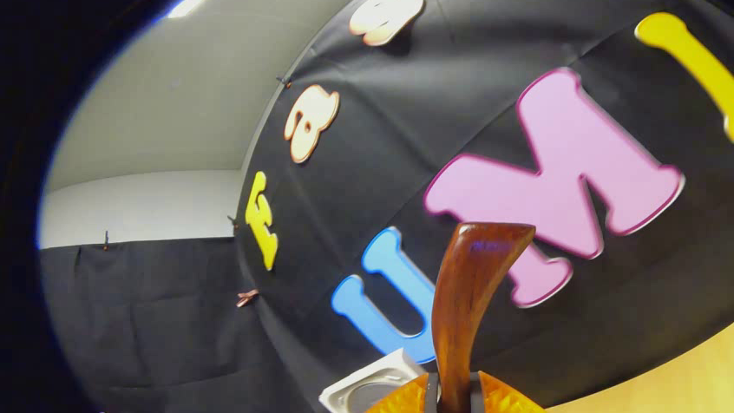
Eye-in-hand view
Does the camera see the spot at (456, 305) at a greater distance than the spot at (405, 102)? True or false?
False

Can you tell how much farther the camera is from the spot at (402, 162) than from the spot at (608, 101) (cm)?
26.2 cm.

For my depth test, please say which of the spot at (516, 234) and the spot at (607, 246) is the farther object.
The spot at (607, 246), it's more distant.

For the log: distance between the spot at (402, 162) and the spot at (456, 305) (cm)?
That's roughly 45.8 cm.

